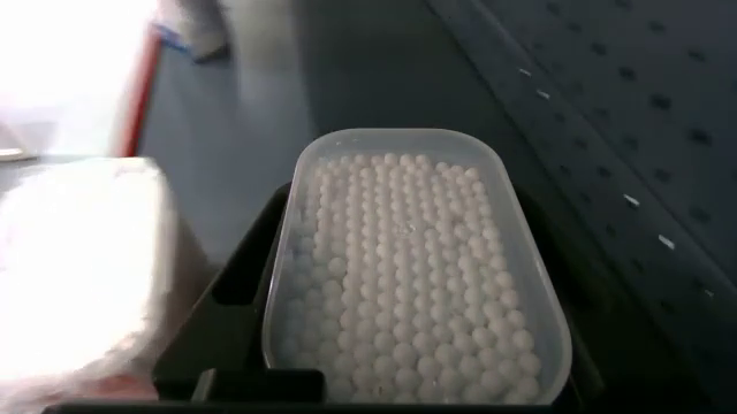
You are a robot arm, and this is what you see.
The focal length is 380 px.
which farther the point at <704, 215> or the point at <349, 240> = the point at <704, 215>
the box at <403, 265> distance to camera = 99 millimetres
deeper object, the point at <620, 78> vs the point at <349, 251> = the point at <620, 78>
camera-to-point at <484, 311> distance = 93 millimetres
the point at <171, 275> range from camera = 144 millimetres
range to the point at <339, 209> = 110 millimetres
